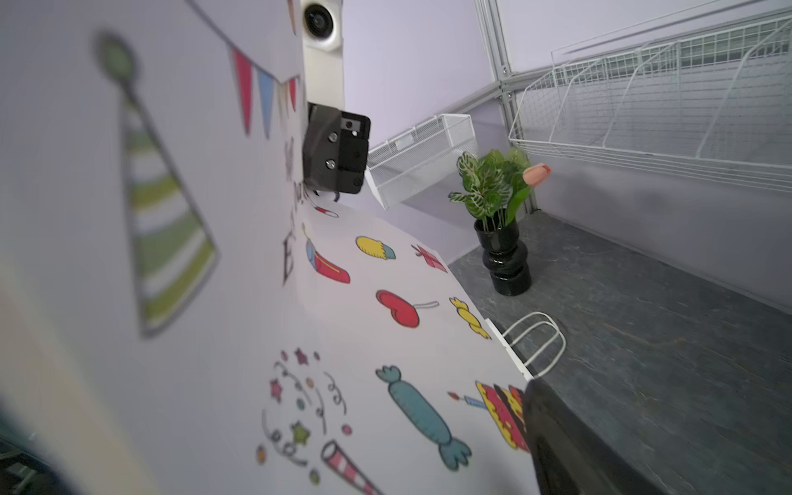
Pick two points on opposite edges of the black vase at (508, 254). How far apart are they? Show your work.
Actual size ≈ 10.1 cm
Opposite edges: (482, 261), (527, 250)
Size in the image = sqrt((527 - 482)^2 + (261 - 250)^2) = 46 px
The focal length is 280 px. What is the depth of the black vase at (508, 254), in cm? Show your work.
Distance from the camera = focal length * actual size / size in the image = 280 * 10.1 / 46 = 61.5 cm
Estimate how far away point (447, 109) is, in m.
0.749
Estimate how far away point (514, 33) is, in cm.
67.6
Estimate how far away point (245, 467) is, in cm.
6.2
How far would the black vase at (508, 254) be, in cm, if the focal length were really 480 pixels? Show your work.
Distance from the camera = focal length * actual size / size in the image = 480 * 10.1 / 46 = 105.4 cm
